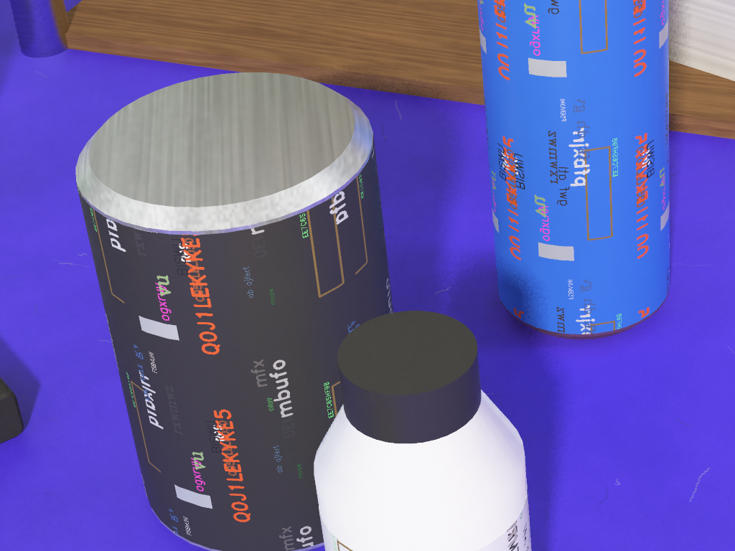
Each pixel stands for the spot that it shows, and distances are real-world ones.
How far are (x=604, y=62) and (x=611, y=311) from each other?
8.3 centimetres

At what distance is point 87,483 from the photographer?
1.646 ft

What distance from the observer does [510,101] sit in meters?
0.494

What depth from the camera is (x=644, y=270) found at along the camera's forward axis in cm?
52.3

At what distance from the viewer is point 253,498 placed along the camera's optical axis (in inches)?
17.81

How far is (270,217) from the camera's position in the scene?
1.339 feet

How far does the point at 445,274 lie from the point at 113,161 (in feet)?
0.551

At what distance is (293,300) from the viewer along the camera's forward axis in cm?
42.2

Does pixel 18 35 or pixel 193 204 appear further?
pixel 18 35

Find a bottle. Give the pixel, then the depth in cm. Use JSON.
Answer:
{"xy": [419, 445], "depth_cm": 37.2}

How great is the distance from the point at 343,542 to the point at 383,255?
0.293 ft

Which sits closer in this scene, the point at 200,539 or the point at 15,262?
the point at 200,539

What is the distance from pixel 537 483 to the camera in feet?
1.584

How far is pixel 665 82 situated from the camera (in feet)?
1.636

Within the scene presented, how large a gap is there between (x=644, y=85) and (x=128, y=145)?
5.79 inches

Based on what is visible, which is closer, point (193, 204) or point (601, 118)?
point (193, 204)

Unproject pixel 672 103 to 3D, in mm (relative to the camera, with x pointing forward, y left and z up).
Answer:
(634, -110, 62)

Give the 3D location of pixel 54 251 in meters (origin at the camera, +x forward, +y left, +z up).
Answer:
(0.606, 0.107, 0.008)
